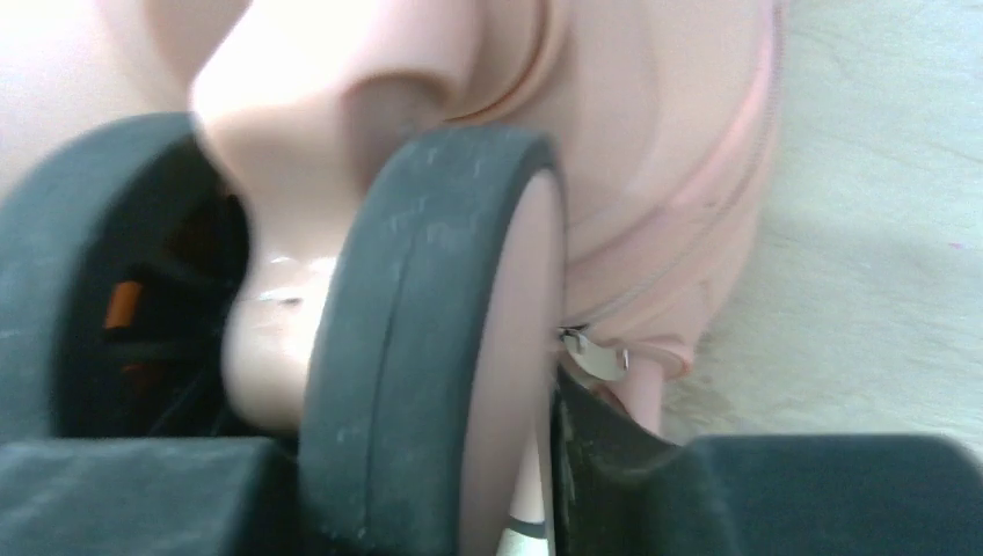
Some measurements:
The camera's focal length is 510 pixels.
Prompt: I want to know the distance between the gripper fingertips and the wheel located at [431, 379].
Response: The wheel located at [431, 379] is 10.2cm away.

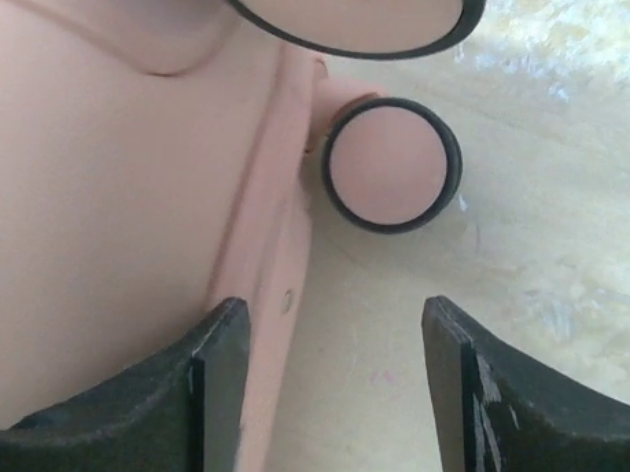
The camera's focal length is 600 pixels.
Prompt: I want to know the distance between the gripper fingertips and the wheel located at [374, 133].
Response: The wheel located at [374, 133] is 14.8cm away.

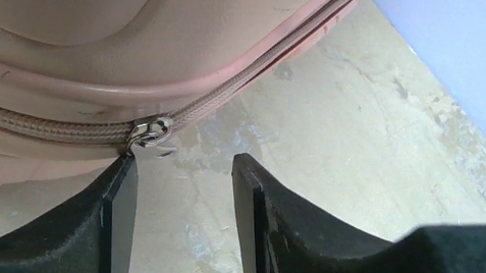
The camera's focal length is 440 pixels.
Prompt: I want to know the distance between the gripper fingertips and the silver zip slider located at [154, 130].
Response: The silver zip slider located at [154, 130] is 2.0cm away.

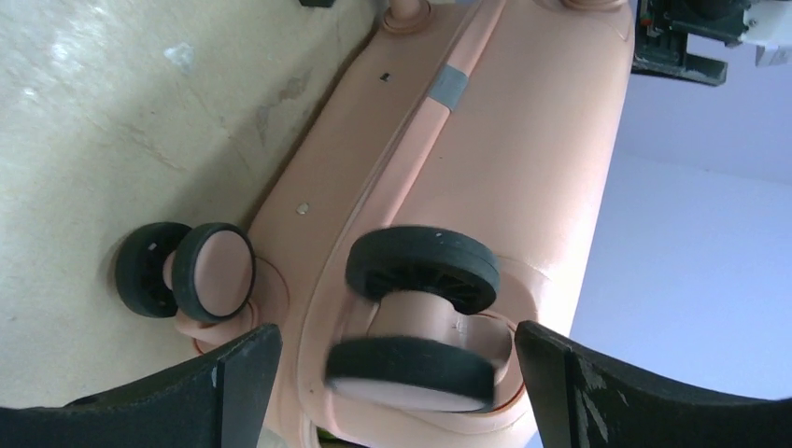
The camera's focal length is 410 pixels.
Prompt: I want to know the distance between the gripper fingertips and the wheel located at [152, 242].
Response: The wheel located at [152, 242] is 14.8cm away.

